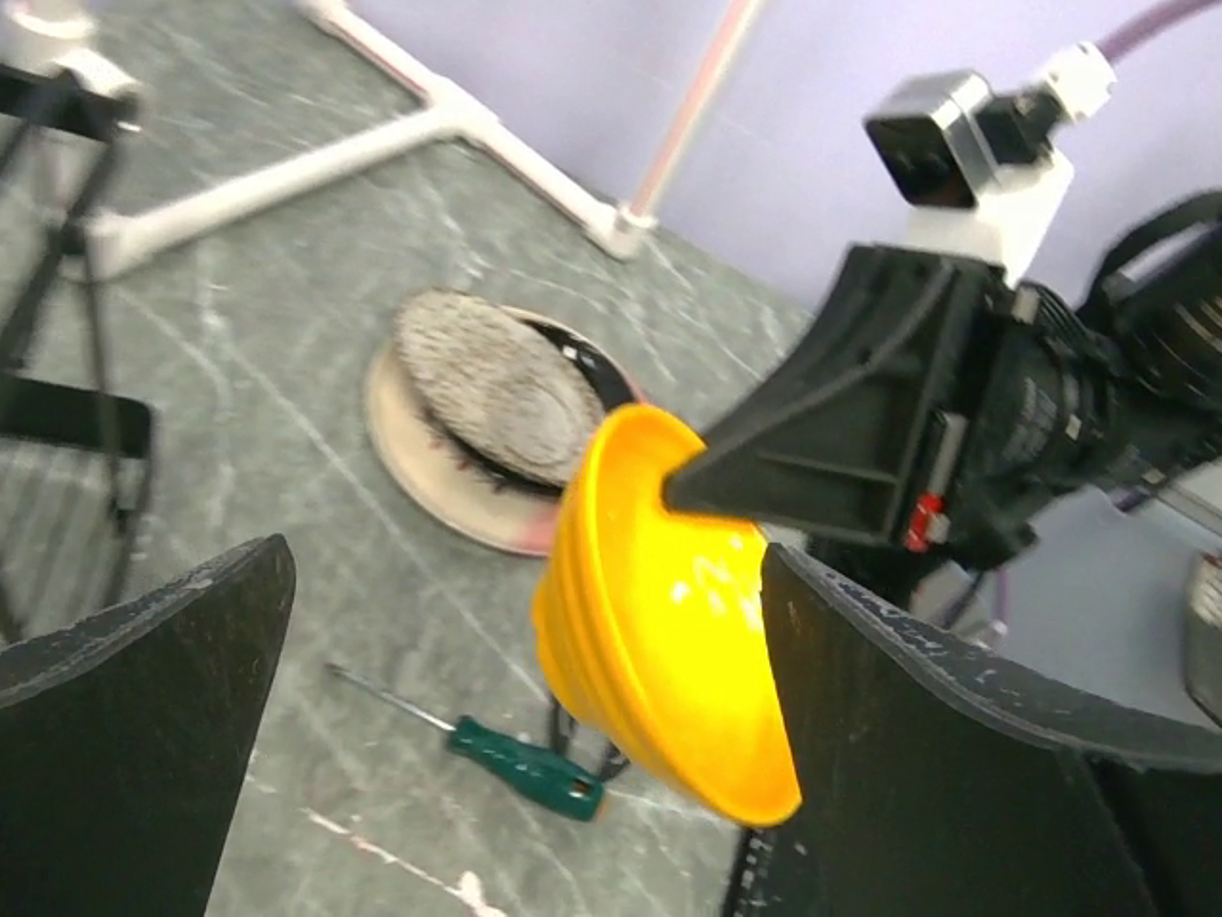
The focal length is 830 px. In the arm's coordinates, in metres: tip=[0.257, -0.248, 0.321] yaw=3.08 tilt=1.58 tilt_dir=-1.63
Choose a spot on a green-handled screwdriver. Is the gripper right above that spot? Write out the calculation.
Green-handled screwdriver: at (539, 772)
Going straight down, the gripper lands at: (328, 903)
Error right in the image ≈ 0.093 m
Error up in the image ≈ 0.065 m
Image right, in the arm's axes = (cos(yaw), sin(yaw)) = (cos(3.08), sin(3.08)) = (-0.998, 0.062)
Image up, in the arm's axes = (-sin(yaw), cos(yaw)) = (-0.062, -0.998)
Move = error right × image right + error up × image up = 0.093 × (-0.998, 0.062) + 0.065 × (-0.062, -0.998) = (-0.097, -0.059) m
Target = tip + move = (0.257, -0.248) + (-0.097, -0.059) = (0.160, -0.307) m
Length of the move = √((-0.097)² + (-0.059)²) = 0.114 m
Lined up (within 0.02 m)? 0.114 ≥ 0.02, so no
